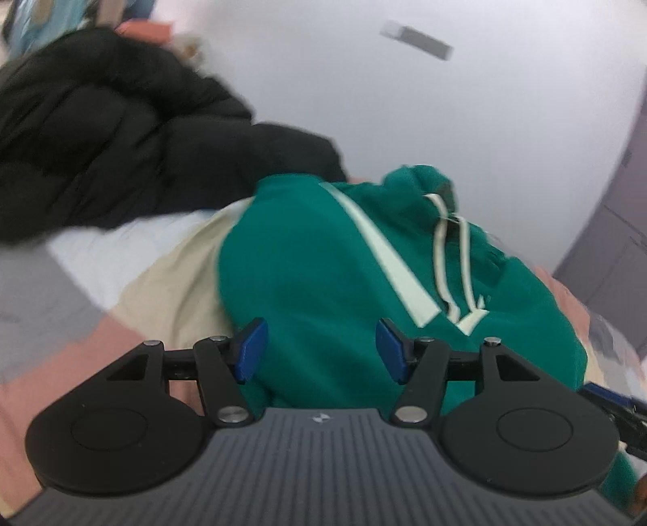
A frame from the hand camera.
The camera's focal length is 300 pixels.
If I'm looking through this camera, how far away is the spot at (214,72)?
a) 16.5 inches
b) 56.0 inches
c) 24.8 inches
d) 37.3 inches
b) 56.0 inches
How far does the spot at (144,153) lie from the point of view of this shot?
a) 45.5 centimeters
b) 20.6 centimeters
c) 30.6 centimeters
c) 30.6 centimeters
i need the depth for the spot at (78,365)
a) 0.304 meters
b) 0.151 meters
b) 0.151 meters
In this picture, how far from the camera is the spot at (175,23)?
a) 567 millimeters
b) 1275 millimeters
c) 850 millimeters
b) 1275 millimeters
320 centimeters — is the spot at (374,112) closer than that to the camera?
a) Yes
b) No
a) Yes
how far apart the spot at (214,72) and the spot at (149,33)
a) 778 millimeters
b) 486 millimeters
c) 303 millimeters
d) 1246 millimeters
b) 486 millimeters
